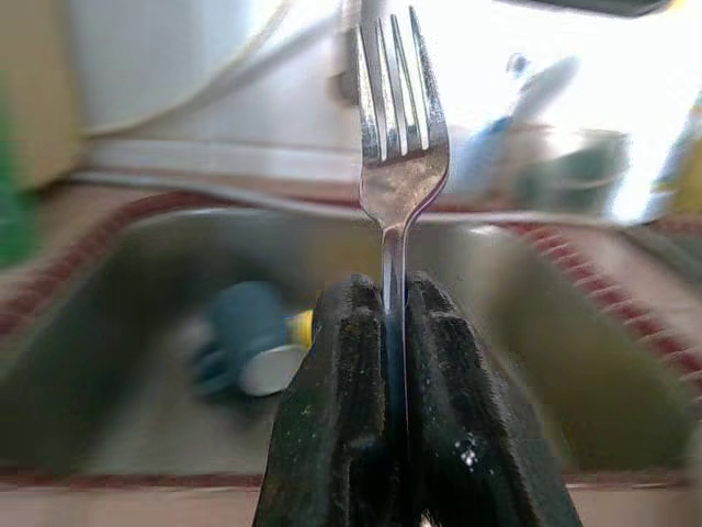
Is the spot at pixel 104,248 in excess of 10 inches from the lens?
Yes
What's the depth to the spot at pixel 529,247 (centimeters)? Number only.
44.1
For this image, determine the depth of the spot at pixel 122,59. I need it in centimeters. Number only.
45.0
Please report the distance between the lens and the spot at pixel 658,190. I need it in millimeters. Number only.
466
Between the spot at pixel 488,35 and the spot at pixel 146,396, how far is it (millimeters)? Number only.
497
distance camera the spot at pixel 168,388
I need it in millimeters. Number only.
415
